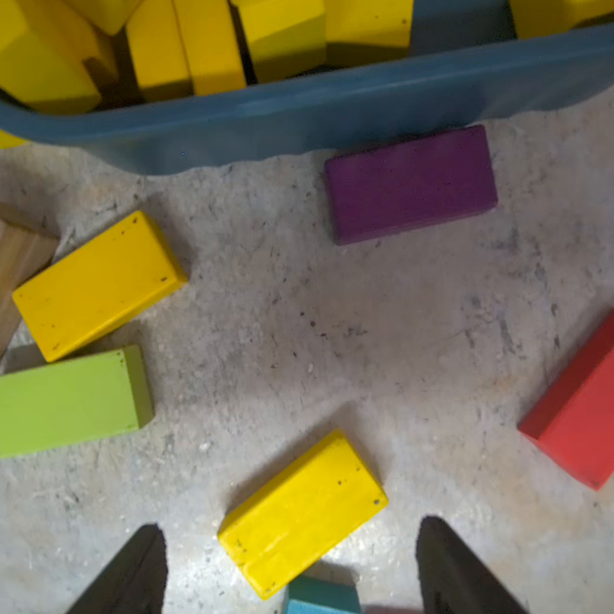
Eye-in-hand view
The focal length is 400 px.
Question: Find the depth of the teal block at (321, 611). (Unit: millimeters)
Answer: approx. 148 mm

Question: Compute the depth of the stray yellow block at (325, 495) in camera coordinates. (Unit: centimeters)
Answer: approx. 14.8 cm

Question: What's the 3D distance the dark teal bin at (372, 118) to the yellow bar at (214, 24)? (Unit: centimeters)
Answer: approx. 5.3 cm

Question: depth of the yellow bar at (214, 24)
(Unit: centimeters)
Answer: approx. 11.5 cm

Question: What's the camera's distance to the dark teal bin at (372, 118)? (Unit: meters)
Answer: approx. 0.126 m

